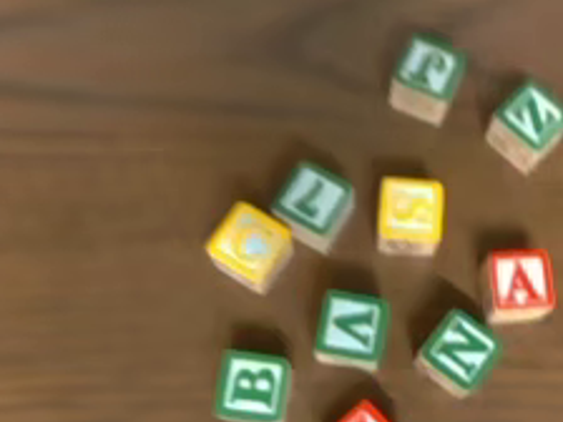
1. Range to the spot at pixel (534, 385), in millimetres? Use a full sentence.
Looking through the camera, the spot at pixel (534, 385) is about 392 millimetres away.
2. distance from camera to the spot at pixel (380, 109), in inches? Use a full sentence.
The distance between the lens and the spot at pixel (380, 109) is 17.5 inches.
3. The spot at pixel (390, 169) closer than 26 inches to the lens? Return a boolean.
True
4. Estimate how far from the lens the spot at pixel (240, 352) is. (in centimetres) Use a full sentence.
In this image, the depth of the spot at pixel (240, 352) is roughly 37.8 centimetres.
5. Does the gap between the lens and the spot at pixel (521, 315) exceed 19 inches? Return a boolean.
False
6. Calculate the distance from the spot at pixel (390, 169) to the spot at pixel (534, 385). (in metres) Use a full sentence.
The spot at pixel (390, 169) and the spot at pixel (534, 385) sit about 0.135 metres from each other.
